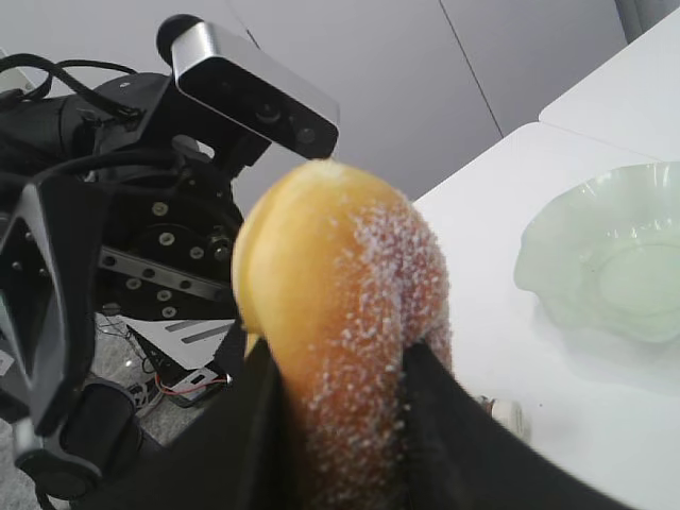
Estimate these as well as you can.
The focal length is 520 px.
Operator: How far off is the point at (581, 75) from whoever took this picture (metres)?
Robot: 1.380 m
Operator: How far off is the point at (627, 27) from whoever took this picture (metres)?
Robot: 1.385 m
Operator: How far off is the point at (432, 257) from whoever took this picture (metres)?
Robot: 0.104 m
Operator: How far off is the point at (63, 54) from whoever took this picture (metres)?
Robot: 1.052 m
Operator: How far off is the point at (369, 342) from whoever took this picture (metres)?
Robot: 0.088 m
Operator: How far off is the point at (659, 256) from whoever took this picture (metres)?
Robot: 0.512 m
